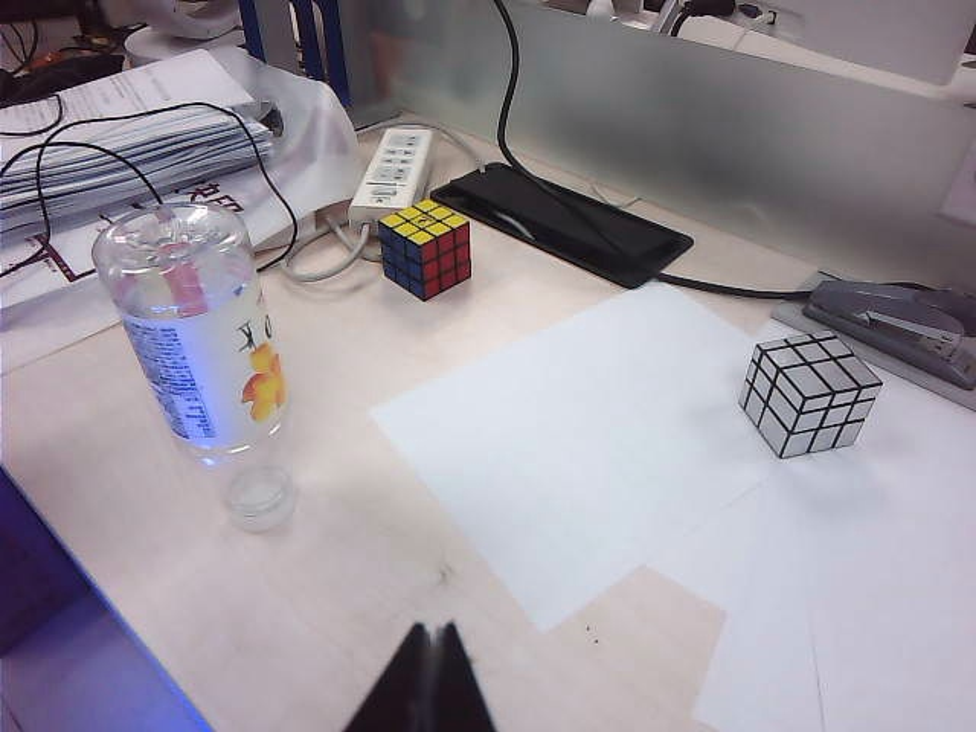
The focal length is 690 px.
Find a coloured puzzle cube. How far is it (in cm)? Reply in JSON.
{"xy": [424, 249], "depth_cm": 58.1}
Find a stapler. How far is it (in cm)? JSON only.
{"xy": [900, 324], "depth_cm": 54.0}
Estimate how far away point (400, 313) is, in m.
0.599
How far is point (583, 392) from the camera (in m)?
0.525
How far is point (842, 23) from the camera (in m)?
0.660
